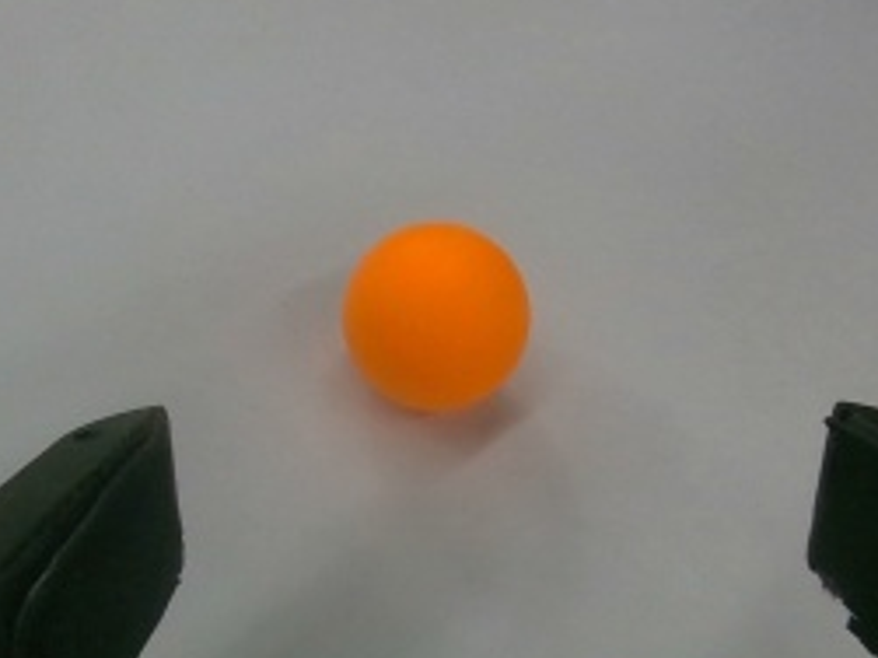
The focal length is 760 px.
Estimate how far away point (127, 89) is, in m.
0.223
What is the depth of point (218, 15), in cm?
25.3
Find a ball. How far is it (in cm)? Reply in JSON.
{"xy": [439, 316], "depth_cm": 14.8}
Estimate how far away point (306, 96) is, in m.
0.236
